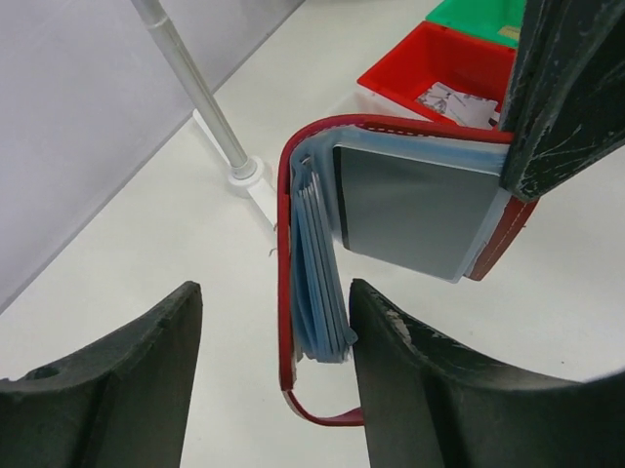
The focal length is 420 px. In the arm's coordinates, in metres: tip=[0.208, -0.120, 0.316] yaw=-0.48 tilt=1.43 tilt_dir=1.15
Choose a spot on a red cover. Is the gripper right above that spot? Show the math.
Red cover: at (395, 126)
Spot straight below the gripper: (403, 410)
Error right in the image: about 0.052 m
Error up in the image: about 0.033 m
Image right, in the arm's axes = (cos(yaw), sin(yaw)) = (cos(-0.48), sin(-0.48)) = (0.887, -0.462)
Image up, in the arm's axes = (-sin(yaw), cos(yaw)) = (0.462, 0.887)
Move = error right * image right + error up * image up = 0.052 * (0.887, -0.462) + 0.033 * (0.462, 0.887) = (0.061, 0.005) m
Target = tip + move = (0.208, -0.120) + (0.061, 0.005) = (0.269, -0.115) m
Distance to move = sqrt(0.061^2 + 0.005^2) = 0.061 m
Lined up (within 0.02 m)? 0.061 >= 0.02, so no
